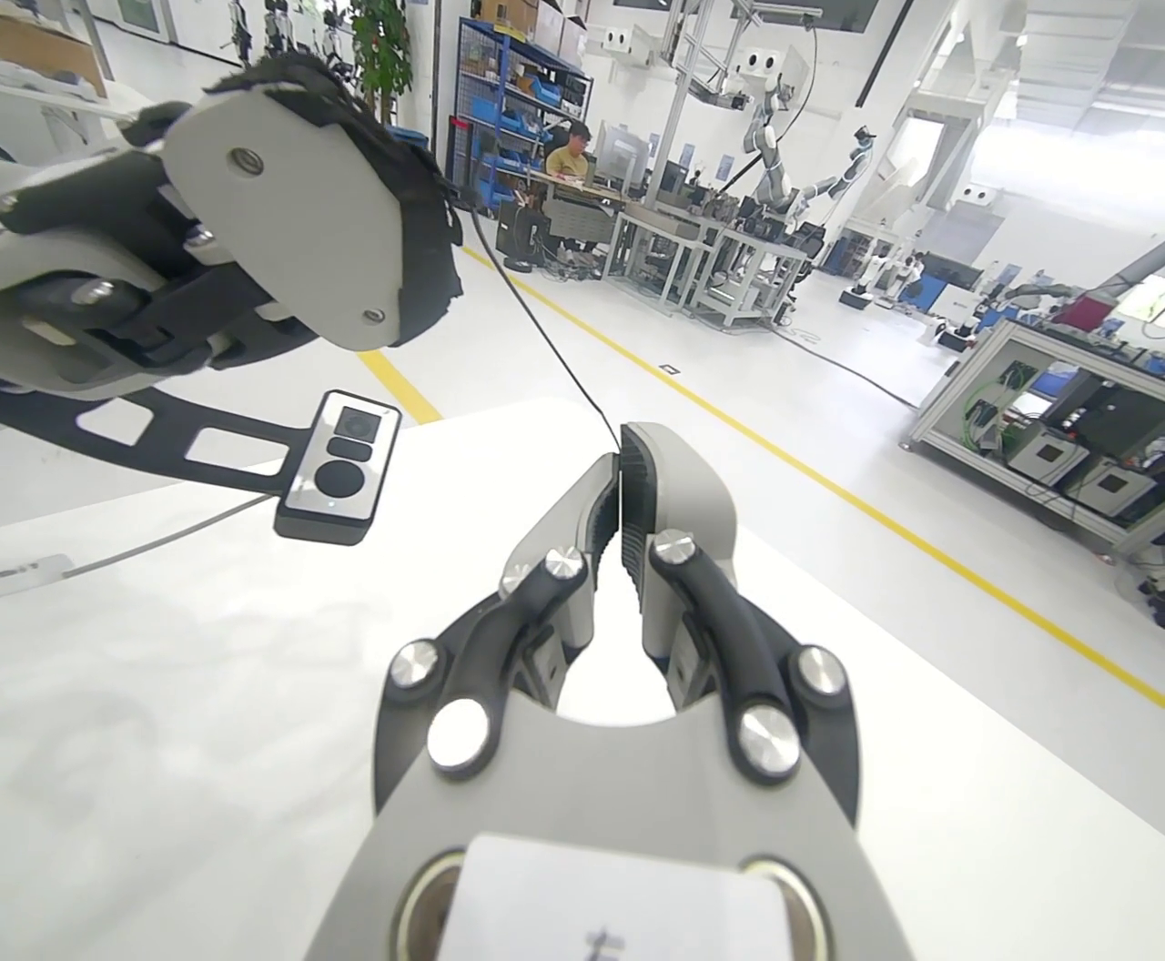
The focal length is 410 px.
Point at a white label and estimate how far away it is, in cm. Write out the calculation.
Pixel: (528, 899)
Edges: (454, 897), (781, 897)
Size in pixels = 781 − 454 = 327 px
Physical size ≈ 3.5 cm
Distance from the camera = focal length × physical size ÷ size in pixels = 410 × 3.5 ÷ 327 = 4.4 cm
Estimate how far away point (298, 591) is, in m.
0.31
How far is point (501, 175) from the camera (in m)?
4.19
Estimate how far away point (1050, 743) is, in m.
1.23
